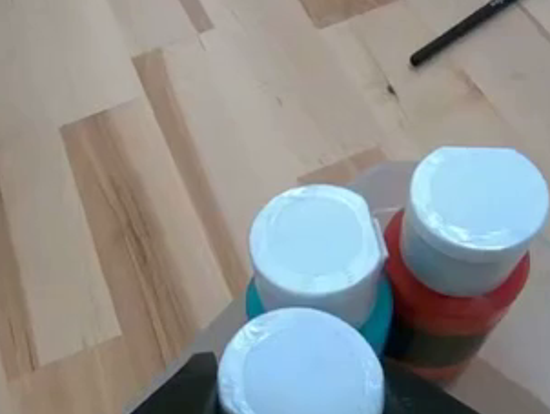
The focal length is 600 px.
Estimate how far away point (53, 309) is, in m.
0.234
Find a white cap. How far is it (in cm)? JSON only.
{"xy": [317, 243], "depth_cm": 11.2}
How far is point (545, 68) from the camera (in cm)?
25.7
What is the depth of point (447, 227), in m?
0.116
